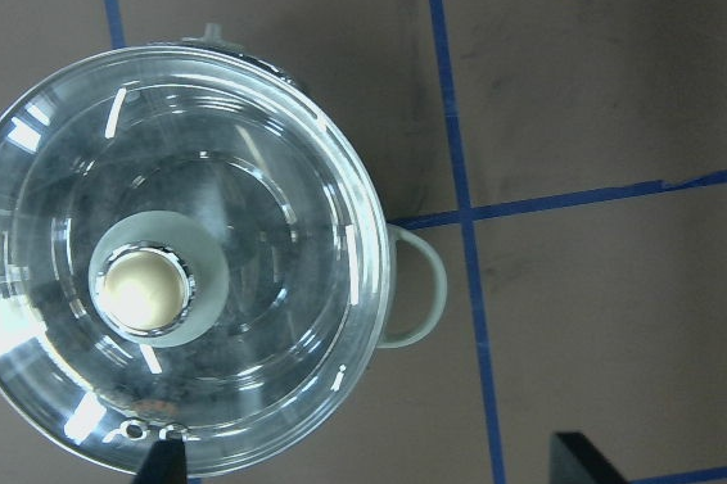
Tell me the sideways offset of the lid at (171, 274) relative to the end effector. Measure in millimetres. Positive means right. -79
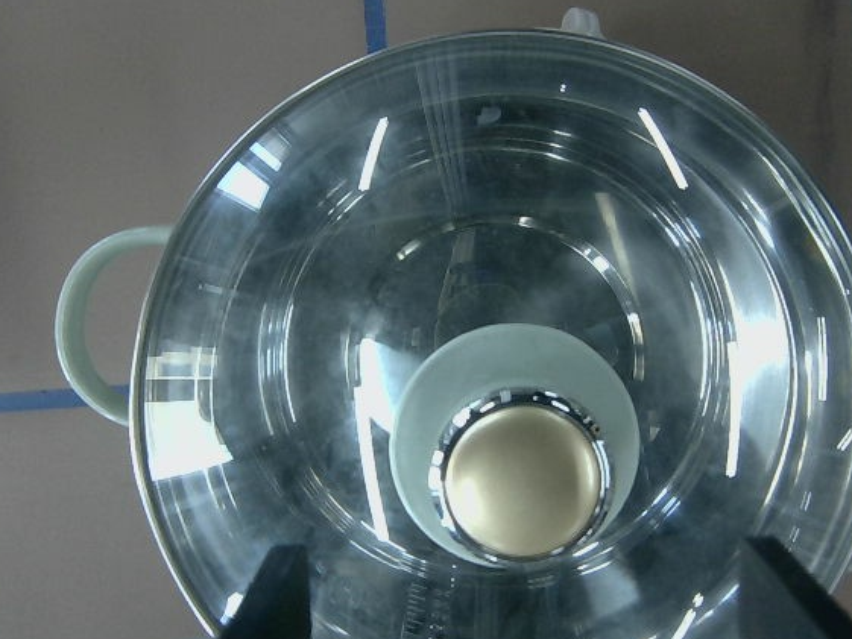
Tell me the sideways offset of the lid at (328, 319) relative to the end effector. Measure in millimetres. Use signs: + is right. -66
